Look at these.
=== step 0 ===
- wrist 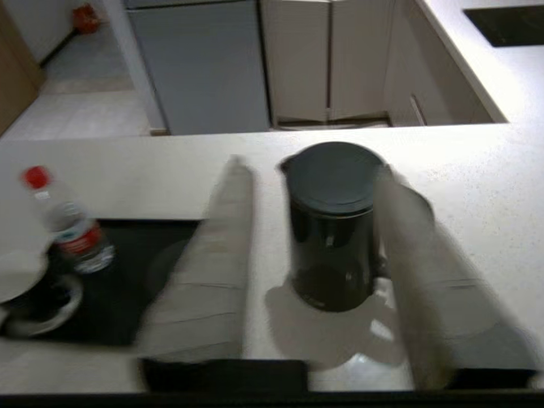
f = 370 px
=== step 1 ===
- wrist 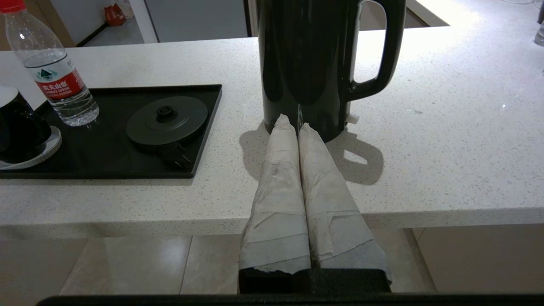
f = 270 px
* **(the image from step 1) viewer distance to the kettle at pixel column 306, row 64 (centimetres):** 34
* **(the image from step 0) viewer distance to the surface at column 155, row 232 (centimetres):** 69
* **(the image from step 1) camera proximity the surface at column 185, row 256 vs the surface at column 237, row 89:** surface at column 237, row 89
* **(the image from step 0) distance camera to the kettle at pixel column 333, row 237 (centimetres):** 41
